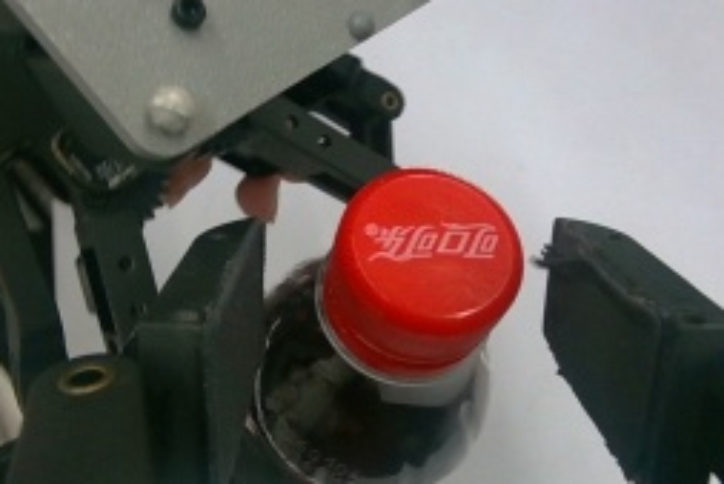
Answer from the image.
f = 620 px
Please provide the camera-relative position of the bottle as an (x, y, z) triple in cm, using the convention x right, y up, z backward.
(0.5, -1.3, -9.8)
